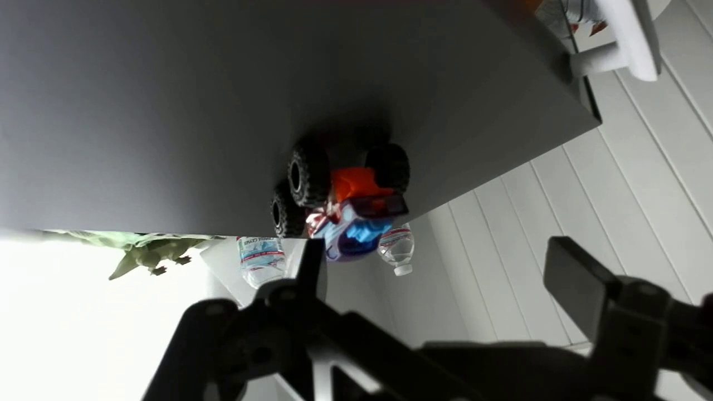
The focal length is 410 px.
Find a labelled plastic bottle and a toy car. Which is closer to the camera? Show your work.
Labelled plastic bottle: at (394, 249), depth ≈ 62.3 cm
Toy car: at (345, 201), depth ≈ 17.3 cm
Depths: 17.3 < 62.3
Closer to the camera: toy car
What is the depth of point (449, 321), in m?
1.13
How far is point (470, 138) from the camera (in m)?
0.22
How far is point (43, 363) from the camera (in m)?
0.59
